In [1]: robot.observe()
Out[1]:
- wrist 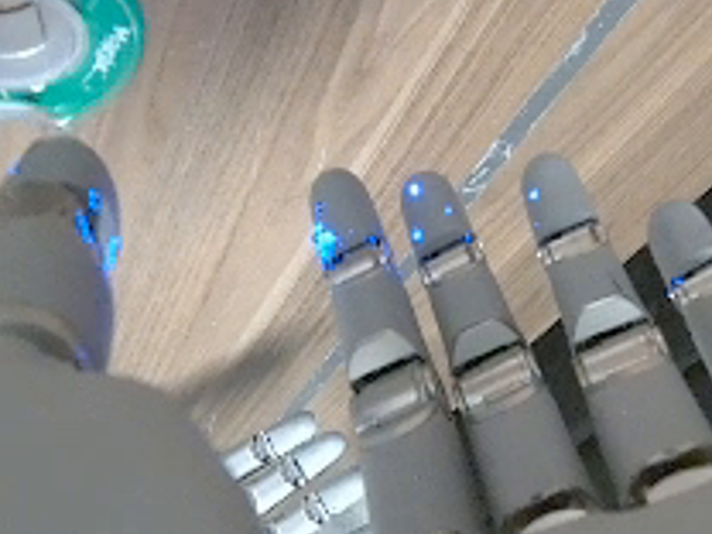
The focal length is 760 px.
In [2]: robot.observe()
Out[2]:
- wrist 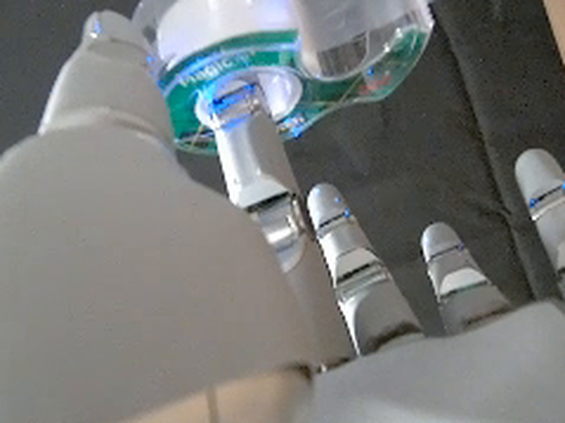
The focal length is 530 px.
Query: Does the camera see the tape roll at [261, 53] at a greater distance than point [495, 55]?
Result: no
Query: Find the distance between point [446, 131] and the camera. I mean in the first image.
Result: 0.325 m
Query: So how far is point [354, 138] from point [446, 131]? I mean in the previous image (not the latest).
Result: 0.046 m
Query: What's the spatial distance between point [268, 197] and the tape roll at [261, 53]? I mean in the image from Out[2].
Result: 0.031 m
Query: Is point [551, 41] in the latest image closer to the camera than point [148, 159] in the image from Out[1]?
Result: no
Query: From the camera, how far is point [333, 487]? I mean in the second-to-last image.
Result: 0.373 m
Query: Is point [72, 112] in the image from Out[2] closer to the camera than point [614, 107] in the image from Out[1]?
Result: yes
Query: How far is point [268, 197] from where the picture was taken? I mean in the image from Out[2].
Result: 0.128 m
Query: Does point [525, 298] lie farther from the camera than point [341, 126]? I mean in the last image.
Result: no
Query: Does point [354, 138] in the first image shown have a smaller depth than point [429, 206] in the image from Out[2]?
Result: yes
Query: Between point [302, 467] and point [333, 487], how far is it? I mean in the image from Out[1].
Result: 0.018 m
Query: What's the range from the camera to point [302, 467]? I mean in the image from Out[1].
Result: 0.372 m
